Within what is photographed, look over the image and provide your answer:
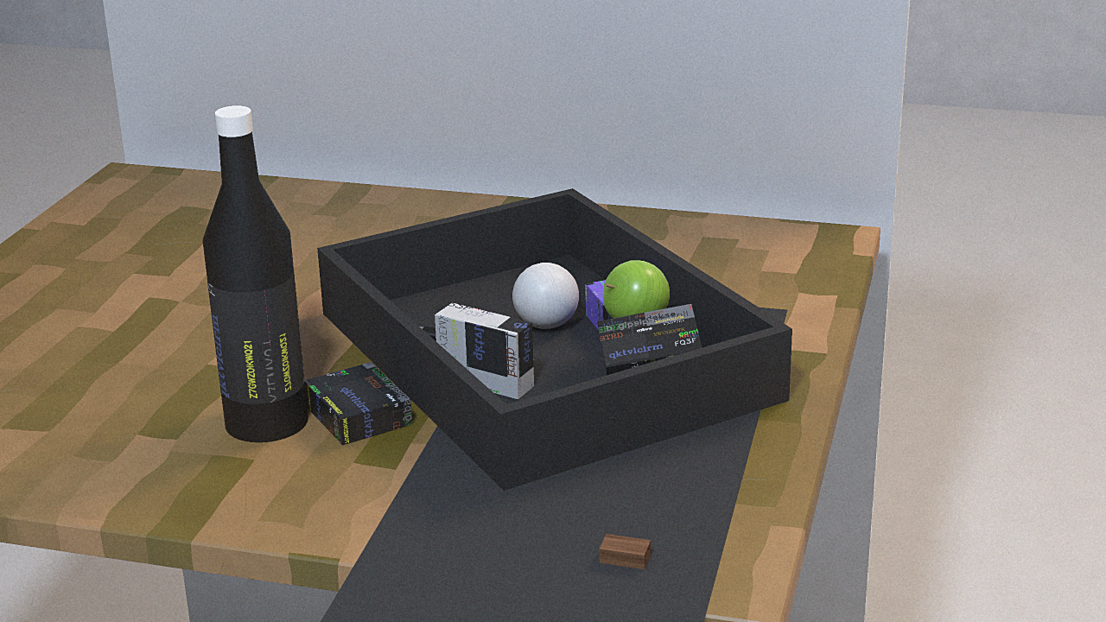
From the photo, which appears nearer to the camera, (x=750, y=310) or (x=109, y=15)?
(x=750, y=310)

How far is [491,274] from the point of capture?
72.96 inches

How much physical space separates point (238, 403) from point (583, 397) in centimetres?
31.4

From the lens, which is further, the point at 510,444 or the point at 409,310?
the point at 409,310

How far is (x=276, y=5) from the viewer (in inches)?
82.45

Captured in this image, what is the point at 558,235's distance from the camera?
187.8 cm

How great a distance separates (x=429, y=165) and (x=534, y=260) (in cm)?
31.8

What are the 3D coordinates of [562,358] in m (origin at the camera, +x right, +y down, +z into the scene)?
(0.010, 0.046, 1.677)

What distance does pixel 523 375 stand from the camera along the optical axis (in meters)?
1.601

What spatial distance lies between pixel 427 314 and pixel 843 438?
0.641m

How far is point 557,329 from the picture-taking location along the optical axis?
173.2 cm

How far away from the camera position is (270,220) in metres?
1.478

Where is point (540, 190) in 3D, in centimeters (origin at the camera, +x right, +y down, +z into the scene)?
(-1.5, -14.8, 210.9)

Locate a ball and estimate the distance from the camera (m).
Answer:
[545,295], 1.693 m

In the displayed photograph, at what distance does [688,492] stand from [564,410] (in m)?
0.126

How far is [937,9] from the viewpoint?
452.3 centimetres

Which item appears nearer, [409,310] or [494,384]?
[494,384]

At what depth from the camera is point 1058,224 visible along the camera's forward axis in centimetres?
390.4
